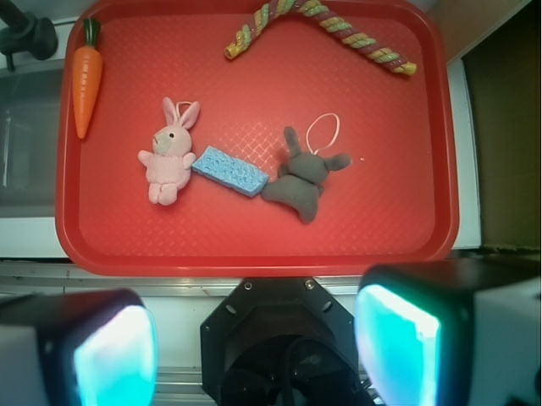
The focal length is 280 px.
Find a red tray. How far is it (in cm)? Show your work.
Position in the image: (255, 245)
Endpoints: (59, 138), (452, 138)
Size in pixels = 452 - 59 = 393 px
Actual size ≈ 43.5 cm
Distance from the camera = focal length × actual size / size in pixels = 280 × 43.5 / 393 = 31.0 cm
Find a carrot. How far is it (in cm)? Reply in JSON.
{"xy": [85, 80], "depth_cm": 29.6}
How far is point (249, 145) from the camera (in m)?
0.312
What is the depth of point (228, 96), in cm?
31.5
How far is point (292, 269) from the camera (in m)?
0.287
